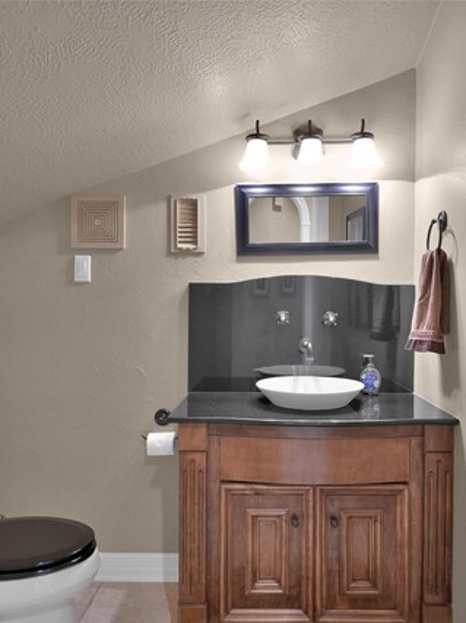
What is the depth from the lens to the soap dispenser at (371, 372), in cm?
238.7
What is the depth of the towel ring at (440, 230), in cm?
210.2
